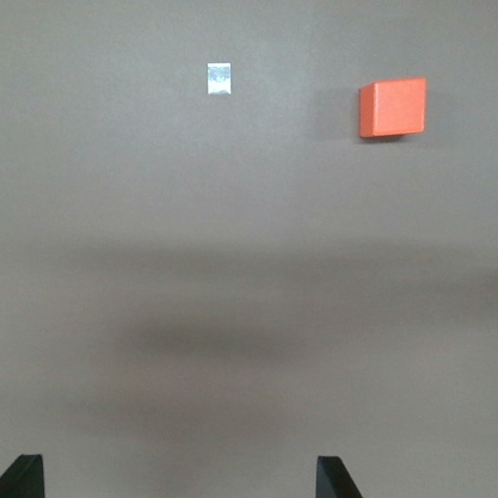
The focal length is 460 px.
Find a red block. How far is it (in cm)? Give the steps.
Location: (393, 104)
Opposite edges: (361, 107), (425, 107)
Apparent size = 425 − 361 = 64 px
Real size ≈ 6.1 cm
Distance = focal length × real size ÷ apparent size = 460 × 6.1 ÷ 64 = 43.8 cm
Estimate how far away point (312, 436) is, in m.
0.600
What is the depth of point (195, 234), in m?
0.529
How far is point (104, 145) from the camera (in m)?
0.504
